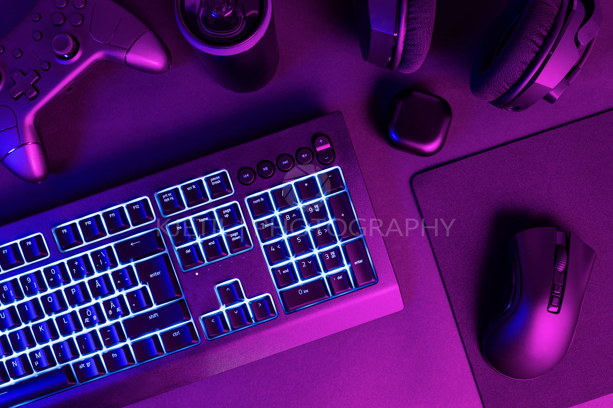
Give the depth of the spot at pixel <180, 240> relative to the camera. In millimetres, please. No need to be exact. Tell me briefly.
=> That's 361 millimeters.
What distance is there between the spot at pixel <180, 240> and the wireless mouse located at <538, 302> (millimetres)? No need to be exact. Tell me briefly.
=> The distance is about 279 millimeters.
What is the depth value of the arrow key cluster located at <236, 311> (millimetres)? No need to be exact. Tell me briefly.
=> Looks like 360 millimeters.
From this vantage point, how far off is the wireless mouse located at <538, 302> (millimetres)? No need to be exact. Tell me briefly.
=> I'd estimate 355 millimeters.
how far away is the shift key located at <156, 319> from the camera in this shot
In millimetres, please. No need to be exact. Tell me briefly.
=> Estimated at 361 millimeters.
